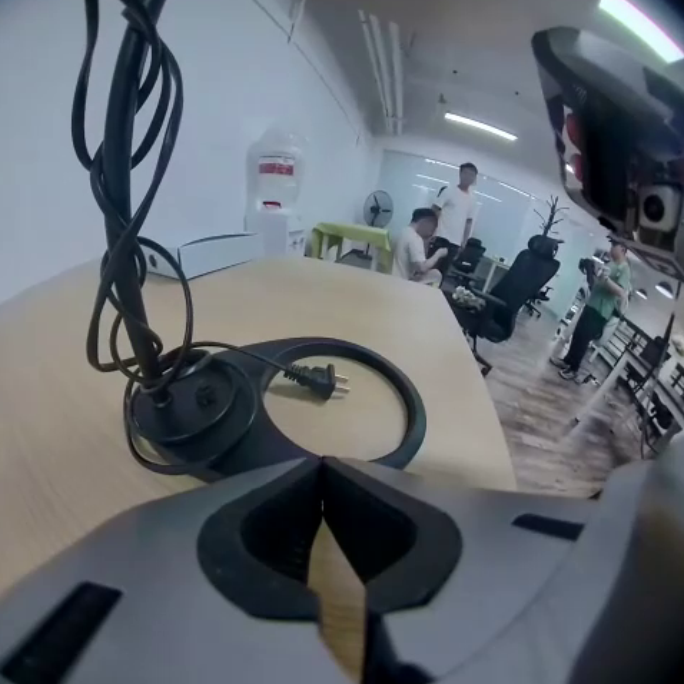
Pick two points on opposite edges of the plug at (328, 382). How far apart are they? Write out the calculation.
Physical size ≈ 4.3 cm
Endpoints: (301, 366), (345, 393)
Apparent size = √((345 − 301)² + (393 − 366)²) = 52 px
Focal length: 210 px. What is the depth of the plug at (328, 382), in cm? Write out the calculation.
Distance = focal length × physical size / apparent size = 210 × 4.3 / 52 = 17.4 cm
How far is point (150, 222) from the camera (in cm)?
65.0
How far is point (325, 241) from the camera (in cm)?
196.0
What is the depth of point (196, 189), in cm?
78.0
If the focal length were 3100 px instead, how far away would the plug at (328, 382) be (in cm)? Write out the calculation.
Distance = focal length × physical size / apparent size = 3100 × 4.3 / 52 = 256.3 cm
